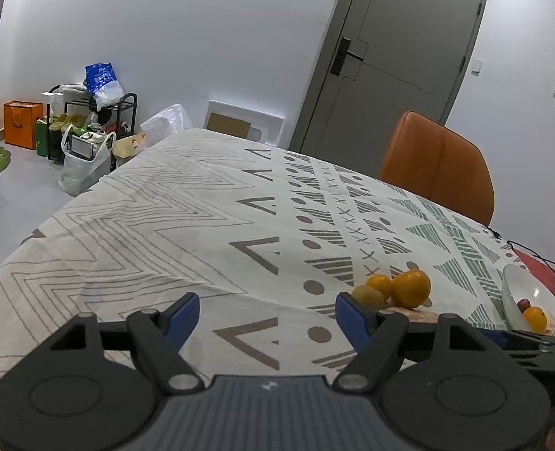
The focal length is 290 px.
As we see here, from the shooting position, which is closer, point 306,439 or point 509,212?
point 306,439

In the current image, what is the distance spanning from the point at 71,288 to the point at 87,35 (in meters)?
1.982

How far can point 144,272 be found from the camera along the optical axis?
0.186m

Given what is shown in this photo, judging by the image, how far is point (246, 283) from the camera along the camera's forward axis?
0.210 metres

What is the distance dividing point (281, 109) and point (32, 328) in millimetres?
1621

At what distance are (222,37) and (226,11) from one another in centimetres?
15.7

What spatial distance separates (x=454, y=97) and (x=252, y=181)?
5.663ft

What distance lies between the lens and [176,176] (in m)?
0.312

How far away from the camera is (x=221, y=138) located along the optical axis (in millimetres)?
461

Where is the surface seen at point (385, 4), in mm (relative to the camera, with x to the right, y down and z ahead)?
(615, -1243, 1182)

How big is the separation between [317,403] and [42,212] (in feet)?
5.339

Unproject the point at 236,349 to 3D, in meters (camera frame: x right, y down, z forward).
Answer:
(-0.024, 0.075, 0.162)

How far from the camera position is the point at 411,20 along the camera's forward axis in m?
1.217

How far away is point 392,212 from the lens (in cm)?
40.7

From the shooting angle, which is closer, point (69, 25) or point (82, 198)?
point (82, 198)

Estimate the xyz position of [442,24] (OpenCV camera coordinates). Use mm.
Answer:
(994, -1201, 1197)

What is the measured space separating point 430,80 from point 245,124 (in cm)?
115.7

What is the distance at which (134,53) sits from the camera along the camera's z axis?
1.351 meters

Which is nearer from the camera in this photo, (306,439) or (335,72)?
(306,439)

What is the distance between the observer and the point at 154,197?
0.863 feet

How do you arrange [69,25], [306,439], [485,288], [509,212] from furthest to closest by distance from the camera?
[69,25]
[509,212]
[485,288]
[306,439]

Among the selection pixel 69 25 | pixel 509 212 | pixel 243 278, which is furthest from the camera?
pixel 69 25

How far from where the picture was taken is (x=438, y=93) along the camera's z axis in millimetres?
1436
